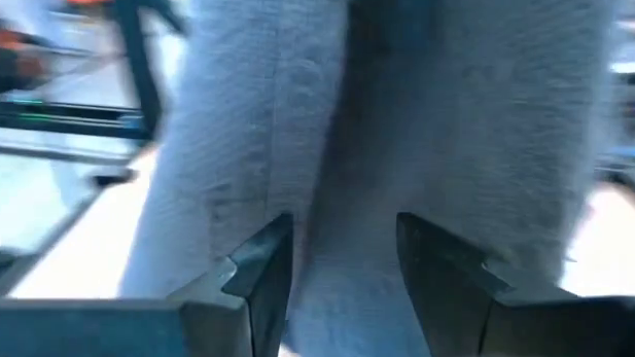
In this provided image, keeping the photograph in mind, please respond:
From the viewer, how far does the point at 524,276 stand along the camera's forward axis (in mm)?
66

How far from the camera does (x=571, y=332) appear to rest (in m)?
0.044

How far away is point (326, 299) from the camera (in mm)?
121

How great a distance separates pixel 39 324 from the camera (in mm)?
33

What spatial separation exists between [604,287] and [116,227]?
1.758ft

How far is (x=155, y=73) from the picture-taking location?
0.518 m

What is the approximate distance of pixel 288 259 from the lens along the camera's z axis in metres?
0.096

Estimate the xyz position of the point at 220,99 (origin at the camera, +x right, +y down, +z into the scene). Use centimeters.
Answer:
(-3.2, -2.7, 11.1)

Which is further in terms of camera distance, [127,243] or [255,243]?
[127,243]

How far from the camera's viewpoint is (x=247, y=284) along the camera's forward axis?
0.203 feet

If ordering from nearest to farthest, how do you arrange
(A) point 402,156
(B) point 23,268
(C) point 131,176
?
(A) point 402,156 < (B) point 23,268 < (C) point 131,176

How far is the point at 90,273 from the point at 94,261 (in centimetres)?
1.5

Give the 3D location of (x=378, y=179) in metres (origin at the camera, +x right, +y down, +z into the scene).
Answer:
(0.022, 0.000, 0.119)

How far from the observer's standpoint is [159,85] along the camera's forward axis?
20.92 inches

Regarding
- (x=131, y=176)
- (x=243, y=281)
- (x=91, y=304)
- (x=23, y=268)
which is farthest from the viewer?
(x=131, y=176)

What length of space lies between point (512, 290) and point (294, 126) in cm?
7.7

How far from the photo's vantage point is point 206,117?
11.2cm

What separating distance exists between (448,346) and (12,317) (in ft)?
0.252

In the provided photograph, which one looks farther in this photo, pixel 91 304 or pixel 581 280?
pixel 581 280

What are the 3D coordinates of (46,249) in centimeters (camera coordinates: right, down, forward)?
(-28.0, 7.3, 33.7)

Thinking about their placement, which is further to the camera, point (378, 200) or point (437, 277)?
point (378, 200)

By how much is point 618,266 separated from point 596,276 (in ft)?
0.137
